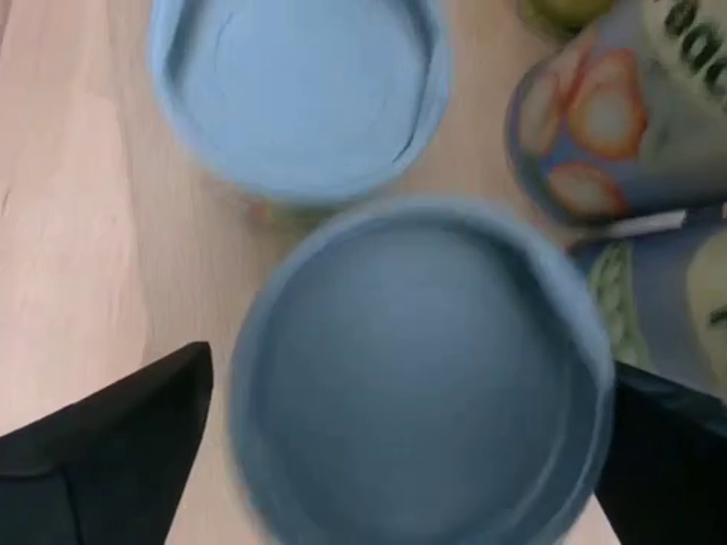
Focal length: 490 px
The teal-sided can at [709, 288]: how far in front of the fingers, along the direction the hand points, in mm? A rough figure will do.
Answer: 10 mm
The teal-sided can at [709, 288]: lateral and vertical shift needed to align the TCP?
[a] 76 mm to the right, 13 mm up
[b] 76 mm to the left, 13 mm up
Answer: a
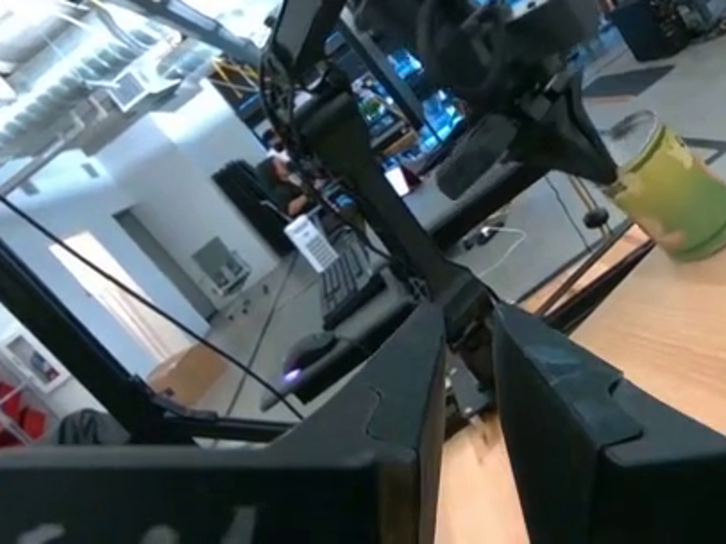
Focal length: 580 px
The yellow-green can at [671, 195]: how far in front of the fingers, along the direction the hand points?
[a] 293 mm
[b] 81 mm
[c] 125 mm
[d] 191 mm
Answer: a
